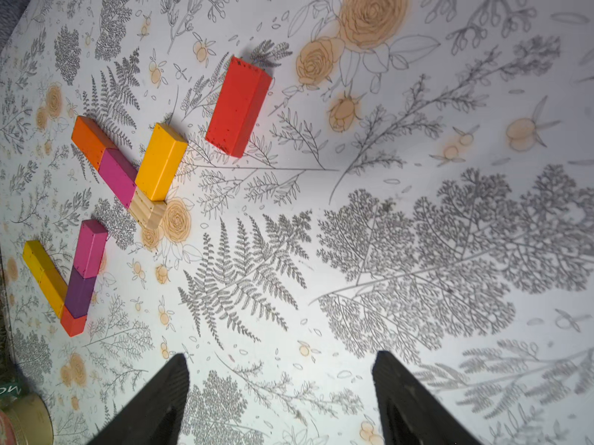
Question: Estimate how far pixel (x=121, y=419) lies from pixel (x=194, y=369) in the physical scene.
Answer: About 20.6 centimeters.

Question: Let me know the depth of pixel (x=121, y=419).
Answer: About 6.2 centimeters.

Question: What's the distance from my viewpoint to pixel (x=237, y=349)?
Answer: About 21.7 centimeters.

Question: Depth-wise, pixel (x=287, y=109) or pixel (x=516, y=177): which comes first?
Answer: Pixel (x=516, y=177).

